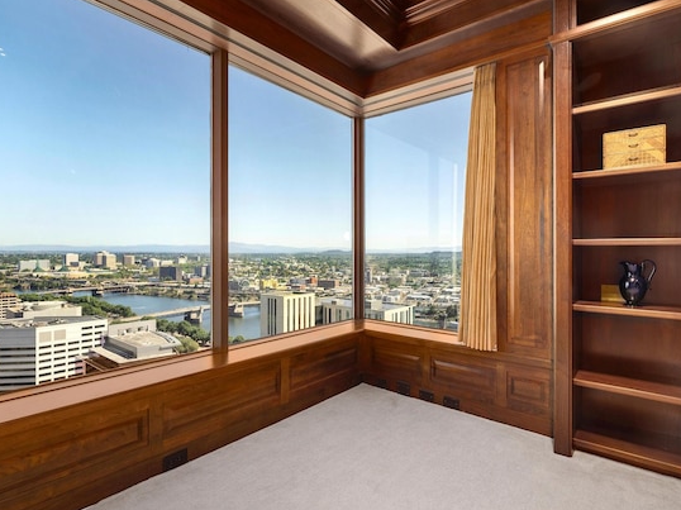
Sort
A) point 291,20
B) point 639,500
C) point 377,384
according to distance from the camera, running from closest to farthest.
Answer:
1. point 639,500
2. point 291,20
3. point 377,384

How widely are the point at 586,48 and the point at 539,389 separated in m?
2.22

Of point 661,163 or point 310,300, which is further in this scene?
point 310,300

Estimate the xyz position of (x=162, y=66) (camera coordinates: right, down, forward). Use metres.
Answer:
(-1.14, -1.21, 2.45)

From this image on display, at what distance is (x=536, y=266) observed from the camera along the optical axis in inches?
101

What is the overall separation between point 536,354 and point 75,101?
319 centimetres

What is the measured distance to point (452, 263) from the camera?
3.25m

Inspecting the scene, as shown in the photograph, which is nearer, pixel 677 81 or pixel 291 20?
pixel 677 81

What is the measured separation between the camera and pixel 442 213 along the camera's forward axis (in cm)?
331

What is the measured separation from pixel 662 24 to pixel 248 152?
2692 millimetres

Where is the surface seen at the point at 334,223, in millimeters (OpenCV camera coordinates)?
(-50, -312, 3699)

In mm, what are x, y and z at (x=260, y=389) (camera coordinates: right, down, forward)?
(-553, 929, 2605)

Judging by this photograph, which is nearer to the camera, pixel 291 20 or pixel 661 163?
pixel 661 163

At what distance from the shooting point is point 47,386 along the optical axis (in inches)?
76.9

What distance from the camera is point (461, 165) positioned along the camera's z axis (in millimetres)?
3128

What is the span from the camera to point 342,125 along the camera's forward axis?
379 centimetres

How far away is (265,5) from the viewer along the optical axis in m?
2.60

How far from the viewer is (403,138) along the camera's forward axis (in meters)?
3.59

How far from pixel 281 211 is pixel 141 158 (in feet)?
3.80

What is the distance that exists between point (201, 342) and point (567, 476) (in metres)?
2.38

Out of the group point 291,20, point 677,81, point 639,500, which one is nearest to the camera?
point 639,500

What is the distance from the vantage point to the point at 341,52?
321 centimetres

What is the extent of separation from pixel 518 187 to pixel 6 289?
3055 millimetres
